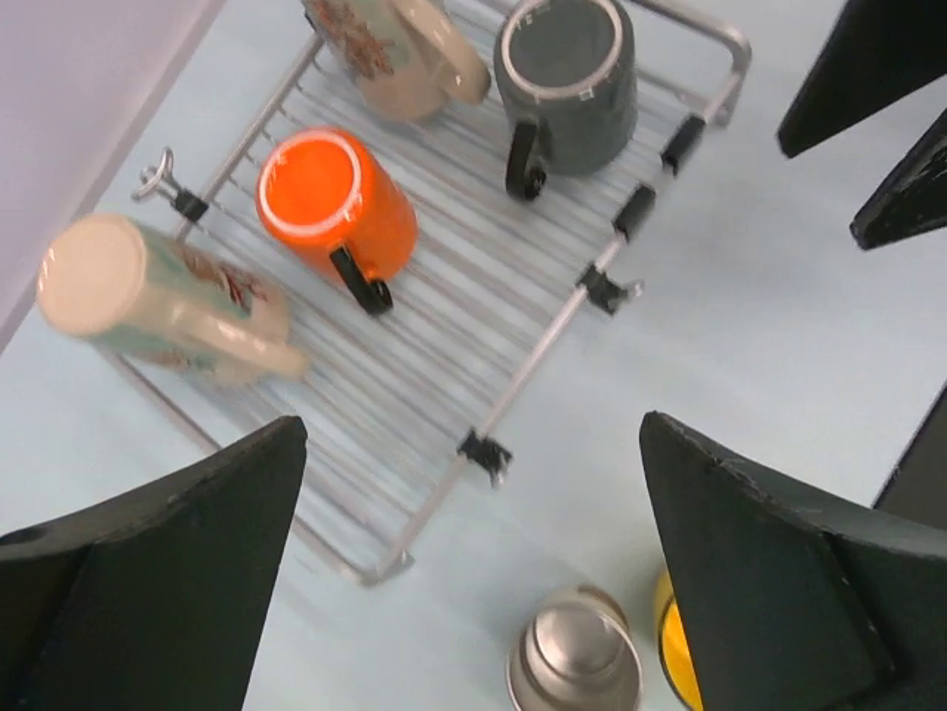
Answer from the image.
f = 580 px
(1) Which border of the frame, left or right, lies furthest from the cup?
Solution: Right.
(2) In the camera image, is it false that the orange mug seen at (330,203) isn't on the dark grey mug seen at (564,52)'s left?
Solution: Yes.
(3) After turning this image a quarter turn counterclockwise, is the dark grey mug seen at (564,52) above or below the cup?
Solution: Above.
